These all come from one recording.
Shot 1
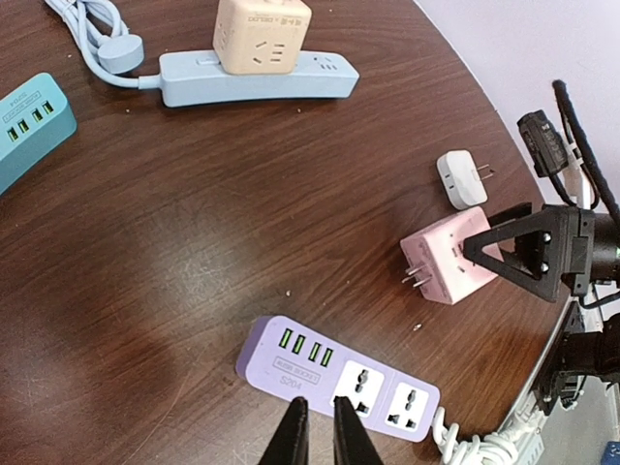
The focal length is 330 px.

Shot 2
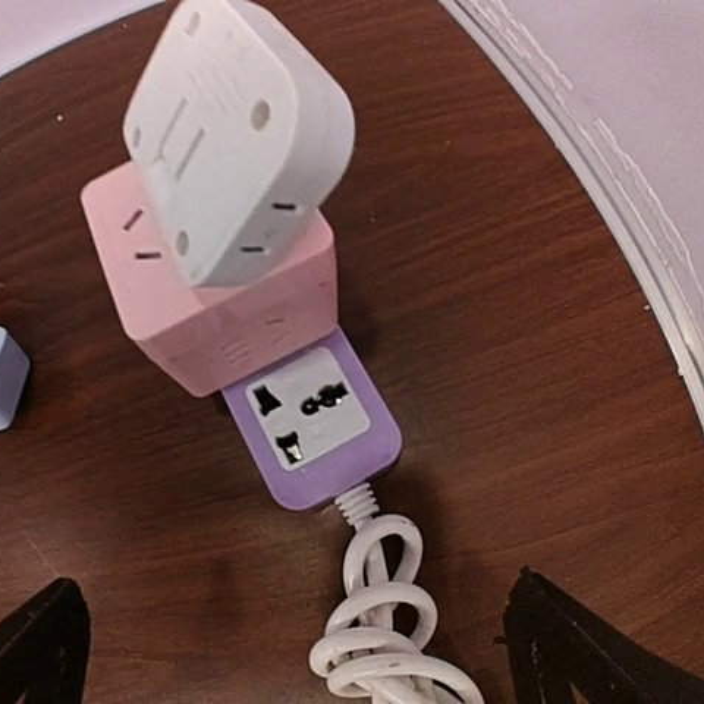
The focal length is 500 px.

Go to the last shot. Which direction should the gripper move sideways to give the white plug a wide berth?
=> Right.
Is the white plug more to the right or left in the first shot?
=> Right.
